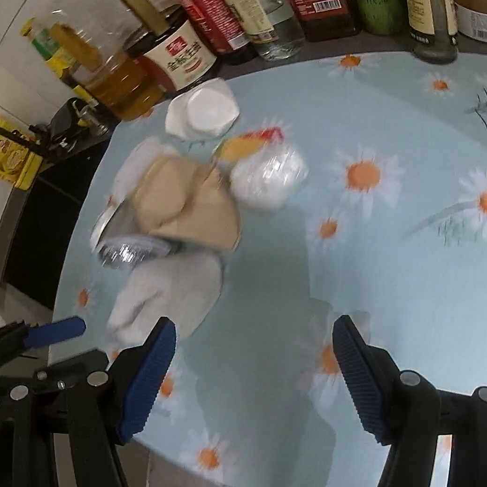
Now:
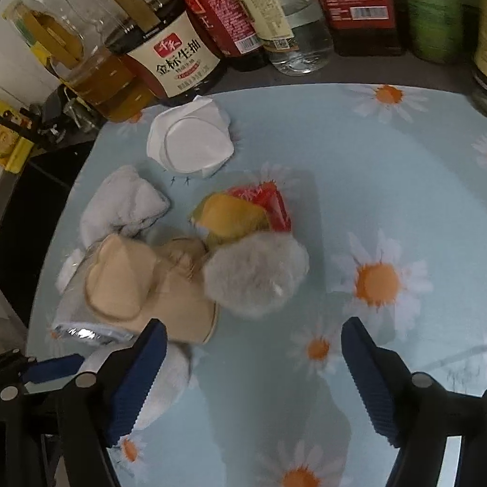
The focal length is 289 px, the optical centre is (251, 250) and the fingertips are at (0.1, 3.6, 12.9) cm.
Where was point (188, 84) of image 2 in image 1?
[193, 77]
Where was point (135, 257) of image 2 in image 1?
[179, 165]
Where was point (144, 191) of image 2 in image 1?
[170, 149]
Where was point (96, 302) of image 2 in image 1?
[145, 206]
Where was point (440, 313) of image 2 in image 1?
[417, 186]
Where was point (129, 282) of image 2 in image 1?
[174, 184]
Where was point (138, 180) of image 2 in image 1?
[163, 144]
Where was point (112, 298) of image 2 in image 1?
[160, 200]
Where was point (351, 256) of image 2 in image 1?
[340, 162]
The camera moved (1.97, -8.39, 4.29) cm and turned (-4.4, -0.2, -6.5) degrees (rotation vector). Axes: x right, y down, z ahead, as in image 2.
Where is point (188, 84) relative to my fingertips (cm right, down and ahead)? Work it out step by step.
Same point in image 1: (193, 77)
Lens distortion: too large to triangulate
Depth by eye ≈ 26.8 cm
Right of the camera ≈ -6.8 cm
Down from the camera ≈ -17.9 cm
From the fingertips = (right, down, depth) - fingertips = (-6.8, -17.9, 26.8) - (0.1, 3.6, 12.9) = (-6.9, -21.5, 13.9) cm
Between the fingers? no
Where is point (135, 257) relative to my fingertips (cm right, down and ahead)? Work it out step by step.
Same point in image 1: (179, 165)
Lens distortion: small
Without the rotation = (179, 165) rotated by (4.4, 0.2, 6.5) degrees = (190, 133)
Shift in y = 133 - 257 = -124 px
Pixels from centre = 133 - 250 = -117 px
Depth = (focal length · move down - pixels from centre · move ahead) / shift = (289 · (-8.39) - (-117) · 4.29) / (-124) = (-2424.71 - (-501.93)) / (-124) = -1922.78 / (-124) = 15.5 cm
Right of the camera ≈ -6.7 cm
Down from the camera ≈ 0.4 cm
From the fingertips = (right, down, depth) - fingertips = (-6.7, 0.4, 15.5) - (0.1, 3.6, 12.9) = (-6.8, -3.2, 2.6) cm
Between the fingers? no
